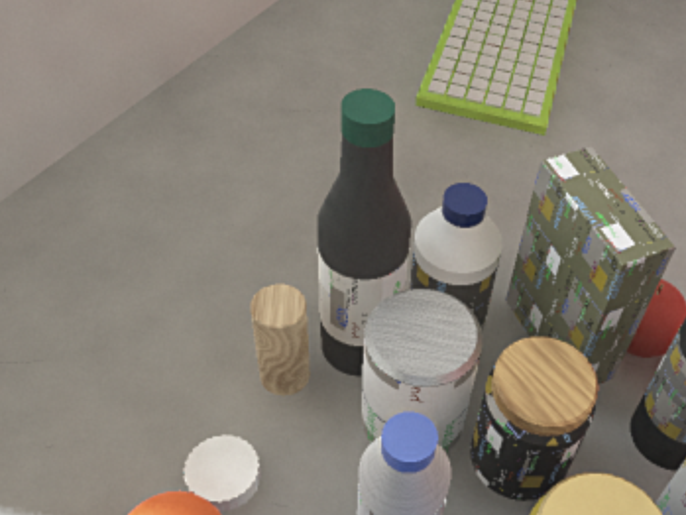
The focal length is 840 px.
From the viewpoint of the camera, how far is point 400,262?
1.770ft

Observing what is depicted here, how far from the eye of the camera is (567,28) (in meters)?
0.89

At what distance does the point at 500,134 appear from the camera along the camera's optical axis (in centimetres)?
80.0

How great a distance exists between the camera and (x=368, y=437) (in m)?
0.58

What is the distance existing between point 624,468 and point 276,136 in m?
0.43

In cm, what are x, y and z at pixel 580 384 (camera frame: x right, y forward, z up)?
(14.5, 49.6, -7.7)

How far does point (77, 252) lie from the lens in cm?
70.1

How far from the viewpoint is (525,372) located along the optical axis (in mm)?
501

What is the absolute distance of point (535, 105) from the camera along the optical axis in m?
0.80

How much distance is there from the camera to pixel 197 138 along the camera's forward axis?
2.590 ft

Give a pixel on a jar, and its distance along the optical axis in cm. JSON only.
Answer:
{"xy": [533, 417], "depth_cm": 48.1}

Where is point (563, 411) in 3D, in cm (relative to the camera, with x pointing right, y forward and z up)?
(13.0, 48.3, -9.2)
